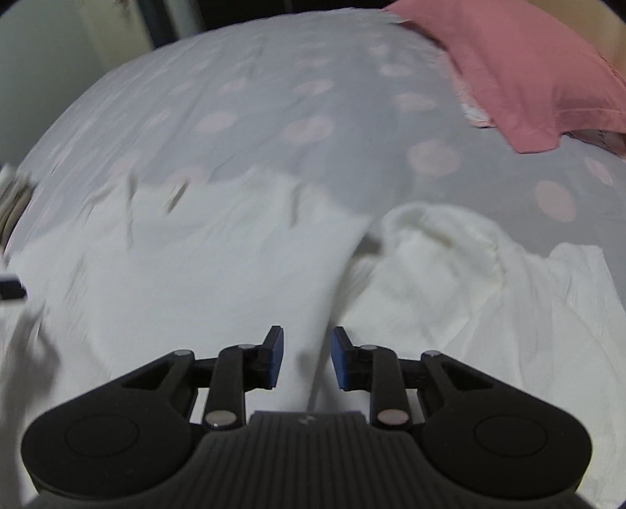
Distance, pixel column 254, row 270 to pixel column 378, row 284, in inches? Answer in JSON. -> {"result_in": 4.1}
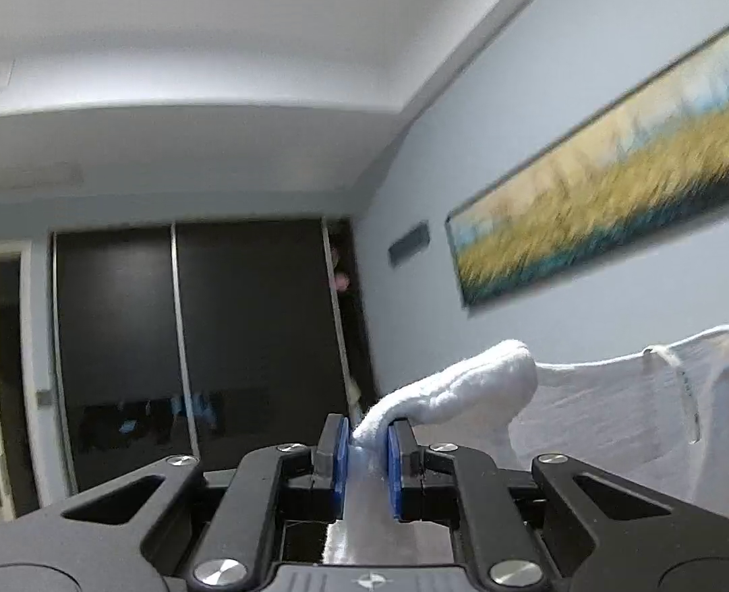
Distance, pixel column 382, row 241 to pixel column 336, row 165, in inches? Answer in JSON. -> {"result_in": 18.8}
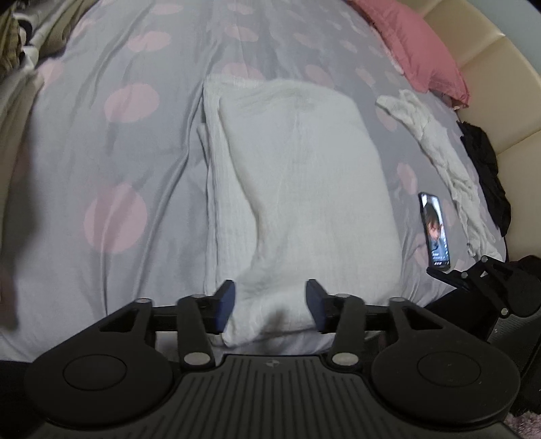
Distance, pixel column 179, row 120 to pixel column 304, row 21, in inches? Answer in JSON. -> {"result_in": 19.9}
